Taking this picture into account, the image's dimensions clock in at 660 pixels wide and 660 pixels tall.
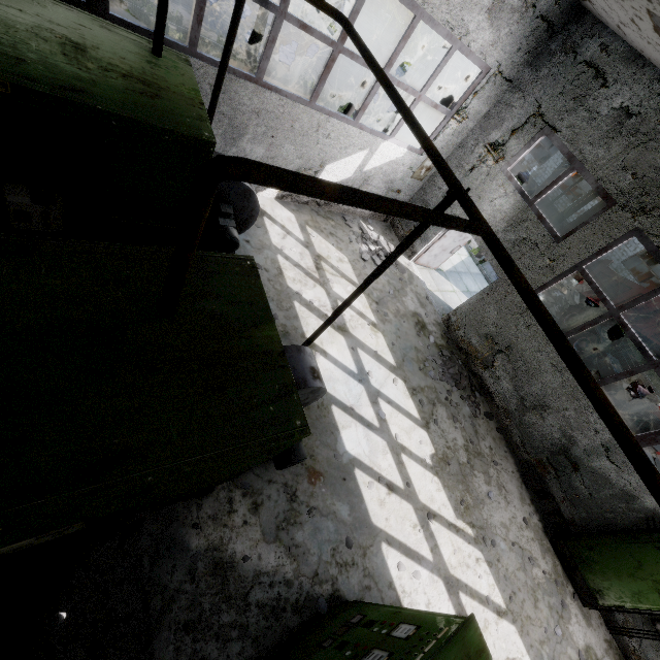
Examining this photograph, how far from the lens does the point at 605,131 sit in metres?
7.31

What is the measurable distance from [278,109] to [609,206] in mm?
7668

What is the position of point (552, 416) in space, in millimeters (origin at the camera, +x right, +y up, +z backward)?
(5693, -2206, -8453)

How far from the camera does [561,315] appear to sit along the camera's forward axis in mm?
17125

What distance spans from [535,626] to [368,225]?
11.1m

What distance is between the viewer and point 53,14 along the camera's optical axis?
13.1 ft

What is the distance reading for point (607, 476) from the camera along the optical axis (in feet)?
25.0

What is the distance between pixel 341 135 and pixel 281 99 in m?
1.87

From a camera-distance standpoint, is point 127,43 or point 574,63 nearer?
point 127,43

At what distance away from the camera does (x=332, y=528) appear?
5.63 meters

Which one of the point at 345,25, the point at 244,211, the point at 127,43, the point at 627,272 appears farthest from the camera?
the point at 627,272

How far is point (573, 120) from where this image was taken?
7.76m

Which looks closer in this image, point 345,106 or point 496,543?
point 496,543

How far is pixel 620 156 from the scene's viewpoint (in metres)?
7.14

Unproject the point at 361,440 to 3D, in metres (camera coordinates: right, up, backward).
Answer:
(0.65, -2.30, -6.84)

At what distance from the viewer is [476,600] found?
636 cm

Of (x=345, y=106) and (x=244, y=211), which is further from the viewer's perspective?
(x=345, y=106)

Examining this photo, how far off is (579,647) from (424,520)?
4536 millimetres

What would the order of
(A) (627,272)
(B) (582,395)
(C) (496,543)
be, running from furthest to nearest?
1. (A) (627,272)
2. (B) (582,395)
3. (C) (496,543)

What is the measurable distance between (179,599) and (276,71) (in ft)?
57.8

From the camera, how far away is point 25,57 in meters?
3.43

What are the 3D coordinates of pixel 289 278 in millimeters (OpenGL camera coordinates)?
(-1004, 1258, -8133)

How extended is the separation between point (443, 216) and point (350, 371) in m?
5.11
